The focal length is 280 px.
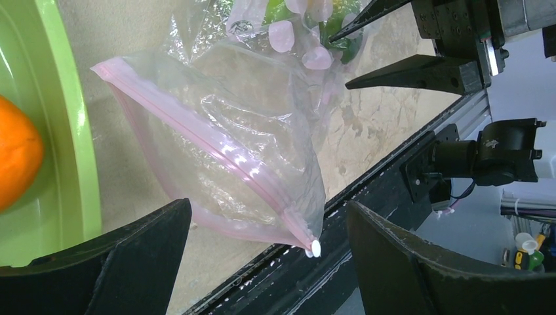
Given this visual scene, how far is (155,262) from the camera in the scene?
0.11 metres

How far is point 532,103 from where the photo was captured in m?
0.60

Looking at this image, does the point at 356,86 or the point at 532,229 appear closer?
the point at 356,86

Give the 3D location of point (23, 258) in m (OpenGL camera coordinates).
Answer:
(-0.172, -0.067, -0.186)

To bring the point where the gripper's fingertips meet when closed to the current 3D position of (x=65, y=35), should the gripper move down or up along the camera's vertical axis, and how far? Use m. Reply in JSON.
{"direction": "up", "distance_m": 0.086}

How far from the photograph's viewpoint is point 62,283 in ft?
0.20

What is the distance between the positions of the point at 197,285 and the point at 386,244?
22.1 cm

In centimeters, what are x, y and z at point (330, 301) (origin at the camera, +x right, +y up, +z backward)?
(6.0, -17.6, -34.6)

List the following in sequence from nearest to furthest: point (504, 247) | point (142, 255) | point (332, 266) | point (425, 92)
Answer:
point (142, 255) < point (332, 266) < point (425, 92) < point (504, 247)

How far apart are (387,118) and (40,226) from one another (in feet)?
1.39

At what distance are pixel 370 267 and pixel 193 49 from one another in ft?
0.71

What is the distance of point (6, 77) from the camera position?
0.597 ft

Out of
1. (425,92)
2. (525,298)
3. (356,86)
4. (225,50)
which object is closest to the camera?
(525,298)

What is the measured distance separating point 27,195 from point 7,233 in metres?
0.03

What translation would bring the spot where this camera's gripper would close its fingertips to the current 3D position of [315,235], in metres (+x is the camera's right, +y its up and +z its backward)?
(0.039, -0.048, -0.117)

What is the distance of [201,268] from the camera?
0.26m

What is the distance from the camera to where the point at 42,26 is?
13.6 cm

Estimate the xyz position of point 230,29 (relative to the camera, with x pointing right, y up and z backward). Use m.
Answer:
(-0.041, 0.102, -0.223)

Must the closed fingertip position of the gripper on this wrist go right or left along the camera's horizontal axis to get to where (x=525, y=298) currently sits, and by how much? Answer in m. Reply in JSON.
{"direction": "right", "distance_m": 0.045}

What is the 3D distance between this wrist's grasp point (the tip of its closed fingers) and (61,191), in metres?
0.15

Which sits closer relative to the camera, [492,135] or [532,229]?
[492,135]

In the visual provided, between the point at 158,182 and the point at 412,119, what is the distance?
0.41 metres

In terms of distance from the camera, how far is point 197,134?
0.15 meters

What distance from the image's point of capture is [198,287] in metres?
0.26

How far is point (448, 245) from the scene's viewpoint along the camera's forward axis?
1.740 feet

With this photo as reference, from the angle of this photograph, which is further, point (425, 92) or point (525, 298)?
point (425, 92)

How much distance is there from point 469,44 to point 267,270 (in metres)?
0.27
